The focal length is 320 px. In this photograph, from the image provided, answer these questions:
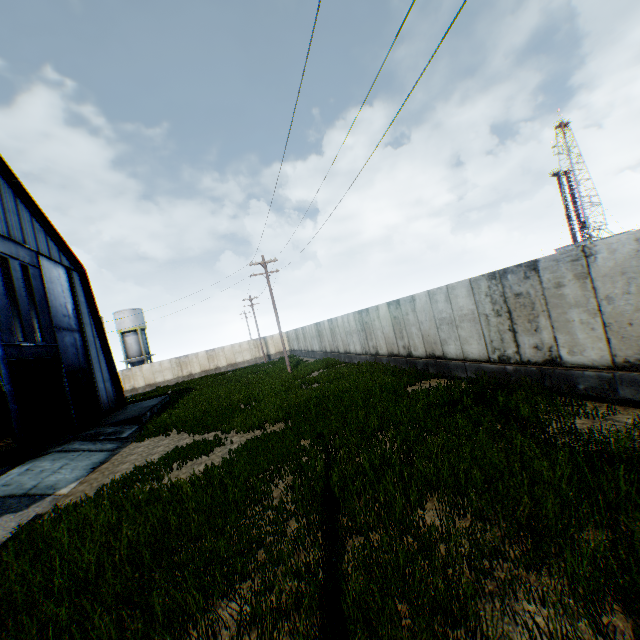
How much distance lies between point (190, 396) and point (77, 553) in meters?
18.8

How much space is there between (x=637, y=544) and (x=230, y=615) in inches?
189

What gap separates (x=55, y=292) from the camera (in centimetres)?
1945

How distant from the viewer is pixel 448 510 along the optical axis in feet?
15.8

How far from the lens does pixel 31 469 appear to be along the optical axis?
12.0 metres

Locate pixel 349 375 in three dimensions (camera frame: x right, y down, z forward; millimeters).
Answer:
(1655, 3114, 17953)

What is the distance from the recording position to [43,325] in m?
17.1

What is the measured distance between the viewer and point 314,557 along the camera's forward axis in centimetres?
461

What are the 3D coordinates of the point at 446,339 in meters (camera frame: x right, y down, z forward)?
(5.06, 0.78, 12.80)

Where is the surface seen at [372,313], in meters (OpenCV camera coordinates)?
(3.07, -0.38, 18.70)

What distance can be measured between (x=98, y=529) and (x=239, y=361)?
136 feet

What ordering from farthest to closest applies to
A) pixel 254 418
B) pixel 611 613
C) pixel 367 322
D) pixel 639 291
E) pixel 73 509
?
pixel 367 322, pixel 254 418, pixel 73 509, pixel 639 291, pixel 611 613

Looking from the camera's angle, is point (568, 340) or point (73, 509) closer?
point (73, 509)

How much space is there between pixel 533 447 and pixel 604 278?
4.26 m

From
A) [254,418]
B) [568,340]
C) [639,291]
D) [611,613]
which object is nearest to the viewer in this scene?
[611,613]

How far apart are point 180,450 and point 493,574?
10378 mm

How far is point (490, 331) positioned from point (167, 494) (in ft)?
33.8

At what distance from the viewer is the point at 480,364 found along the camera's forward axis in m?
11.3

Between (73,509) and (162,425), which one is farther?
(162,425)

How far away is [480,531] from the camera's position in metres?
3.98

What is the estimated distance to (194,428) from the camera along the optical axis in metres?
14.2

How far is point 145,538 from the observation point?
5.70 m

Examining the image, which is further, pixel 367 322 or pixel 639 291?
pixel 367 322
